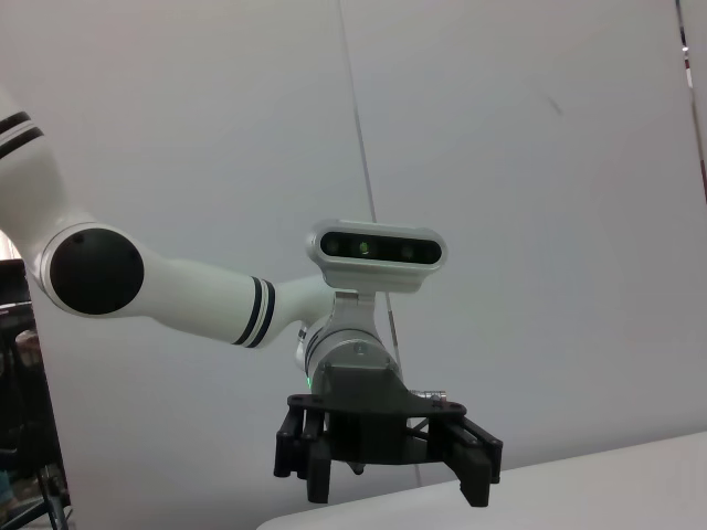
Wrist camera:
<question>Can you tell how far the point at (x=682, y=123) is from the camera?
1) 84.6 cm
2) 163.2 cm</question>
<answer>1)</answer>
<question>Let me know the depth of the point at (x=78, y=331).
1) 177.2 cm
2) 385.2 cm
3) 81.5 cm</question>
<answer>3)</answer>
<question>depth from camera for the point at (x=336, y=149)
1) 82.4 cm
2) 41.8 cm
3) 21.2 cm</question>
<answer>1)</answer>
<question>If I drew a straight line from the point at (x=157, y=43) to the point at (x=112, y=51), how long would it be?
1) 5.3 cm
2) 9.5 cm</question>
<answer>1)</answer>
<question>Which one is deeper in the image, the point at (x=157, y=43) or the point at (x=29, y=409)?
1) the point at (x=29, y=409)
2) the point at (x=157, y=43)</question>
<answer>1)</answer>
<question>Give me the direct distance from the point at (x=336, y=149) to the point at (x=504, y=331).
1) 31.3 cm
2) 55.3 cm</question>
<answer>1)</answer>
